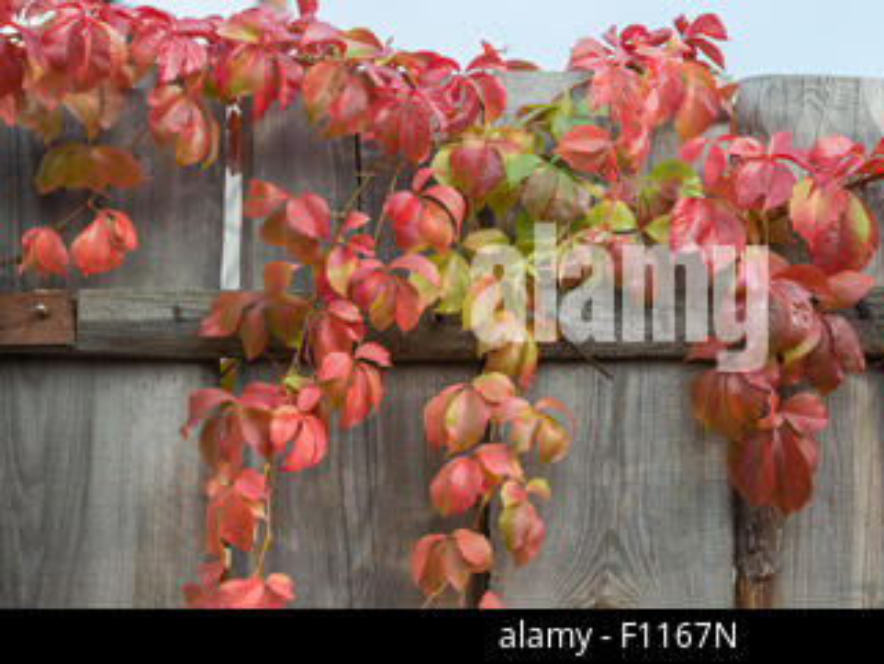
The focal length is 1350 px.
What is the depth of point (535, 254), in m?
0.957
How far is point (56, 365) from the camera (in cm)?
101.8
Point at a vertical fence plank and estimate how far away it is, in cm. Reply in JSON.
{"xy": [623, 475], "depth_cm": 100.1}
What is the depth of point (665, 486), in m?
0.998
